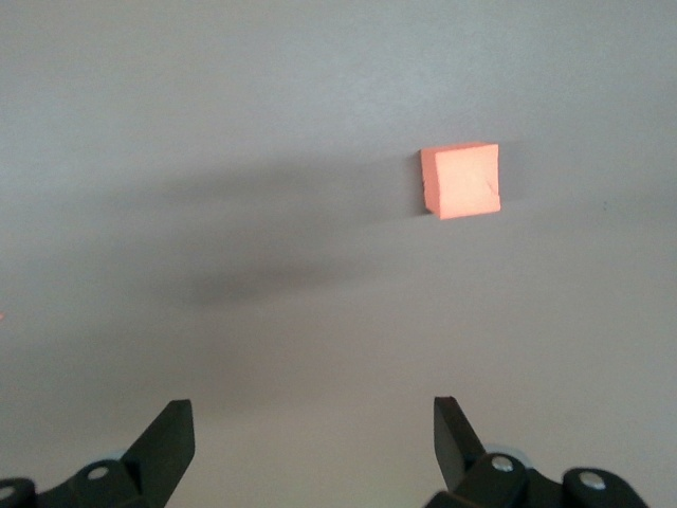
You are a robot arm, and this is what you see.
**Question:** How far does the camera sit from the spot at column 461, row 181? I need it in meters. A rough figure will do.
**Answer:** 0.39 m

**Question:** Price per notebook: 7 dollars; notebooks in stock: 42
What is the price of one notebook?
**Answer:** 7 dollars

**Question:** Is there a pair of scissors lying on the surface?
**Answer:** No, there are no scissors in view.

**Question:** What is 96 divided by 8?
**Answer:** It is 12

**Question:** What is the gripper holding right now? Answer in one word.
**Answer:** Nothing

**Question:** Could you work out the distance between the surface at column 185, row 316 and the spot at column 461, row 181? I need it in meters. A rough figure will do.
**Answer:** 0.33 m

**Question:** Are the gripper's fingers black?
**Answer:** Yes, the gripper's fingers are black.

